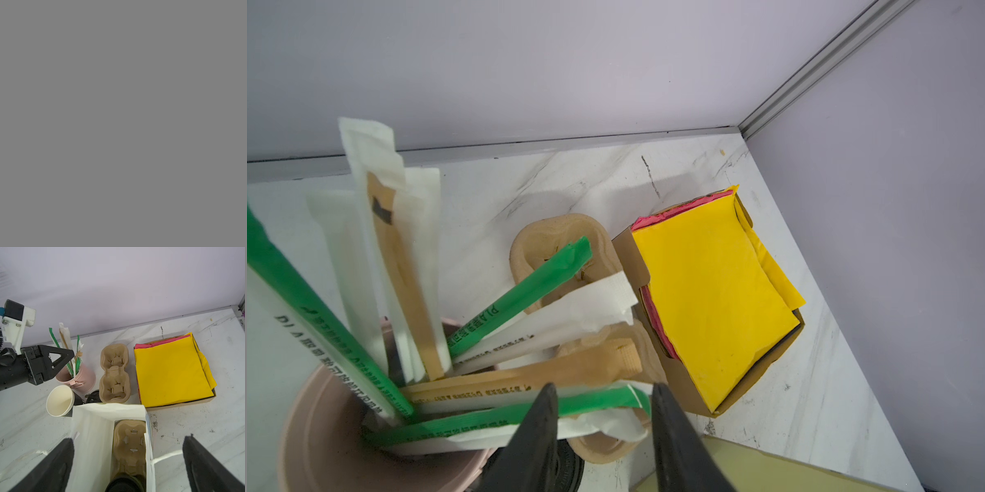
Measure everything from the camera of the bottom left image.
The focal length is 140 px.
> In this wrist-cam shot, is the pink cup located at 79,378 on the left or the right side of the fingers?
left
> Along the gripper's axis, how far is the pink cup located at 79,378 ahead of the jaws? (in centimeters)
31.9
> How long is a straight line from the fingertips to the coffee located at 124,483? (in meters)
0.255
